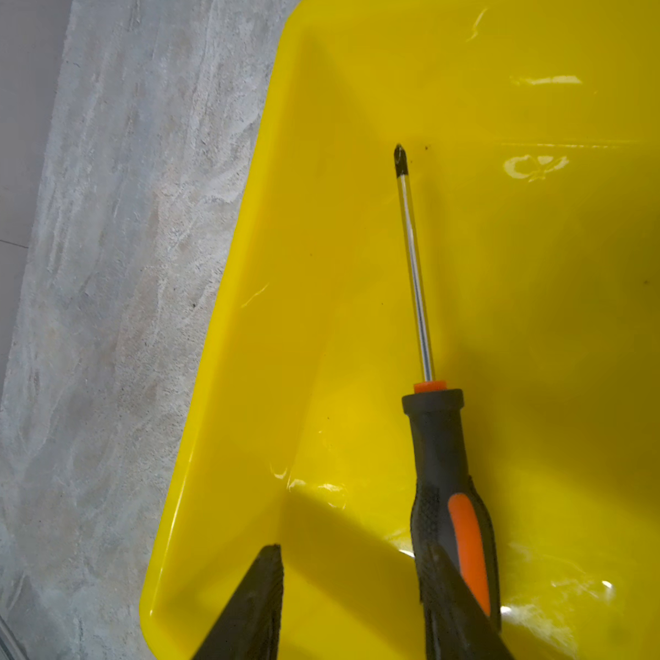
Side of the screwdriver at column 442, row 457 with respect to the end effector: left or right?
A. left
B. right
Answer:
B. right
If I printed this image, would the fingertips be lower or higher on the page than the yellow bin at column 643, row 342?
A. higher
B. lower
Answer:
B. lower
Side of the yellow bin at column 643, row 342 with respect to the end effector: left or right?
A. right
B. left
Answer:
A. right
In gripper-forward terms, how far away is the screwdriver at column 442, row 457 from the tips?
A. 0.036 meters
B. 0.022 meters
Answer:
A. 0.036 meters
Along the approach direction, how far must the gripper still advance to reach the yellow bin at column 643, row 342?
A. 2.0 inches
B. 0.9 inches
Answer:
A. 2.0 inches
